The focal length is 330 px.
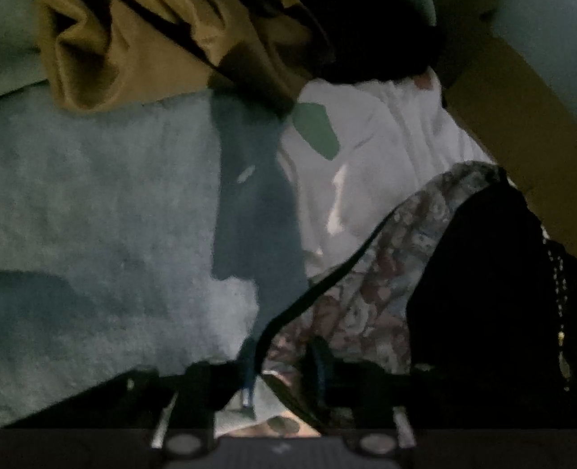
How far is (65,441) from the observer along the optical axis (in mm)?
47

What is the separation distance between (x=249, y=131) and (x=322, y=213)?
0.256ft

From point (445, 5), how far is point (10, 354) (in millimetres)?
858

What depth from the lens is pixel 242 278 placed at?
17.2 cm

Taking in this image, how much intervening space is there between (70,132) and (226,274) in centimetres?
10.7

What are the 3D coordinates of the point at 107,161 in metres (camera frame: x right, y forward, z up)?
(-0.084, 0.136, 0.036)

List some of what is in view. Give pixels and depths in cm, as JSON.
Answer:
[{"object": "bear-print cloth", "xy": [378, 275], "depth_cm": 22.9}, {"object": "white sheet", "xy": [378, 145], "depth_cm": 32.8}, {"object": "crumpled mustard garment", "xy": [159, 28], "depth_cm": 14.6}, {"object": "pale blue towel", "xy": [74, 230], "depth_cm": 12.2}]

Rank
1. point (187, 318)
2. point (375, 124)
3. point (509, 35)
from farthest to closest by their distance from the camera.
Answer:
point (509, 35), point (375, 124), point (187, 318)

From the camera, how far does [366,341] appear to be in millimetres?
199

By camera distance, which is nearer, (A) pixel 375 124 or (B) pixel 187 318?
(B) pixel 187 318

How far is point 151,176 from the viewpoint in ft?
0.514

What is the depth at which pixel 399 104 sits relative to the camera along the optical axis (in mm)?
389

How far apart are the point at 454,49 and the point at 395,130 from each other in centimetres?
45.9

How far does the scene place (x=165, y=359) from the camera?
131 millimetres

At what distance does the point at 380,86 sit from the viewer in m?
0.391

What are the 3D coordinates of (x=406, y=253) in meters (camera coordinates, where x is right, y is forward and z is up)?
(0.095, 0.255, -0.014)

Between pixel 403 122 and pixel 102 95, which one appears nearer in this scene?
pixel 102 95

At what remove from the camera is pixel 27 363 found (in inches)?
3.33
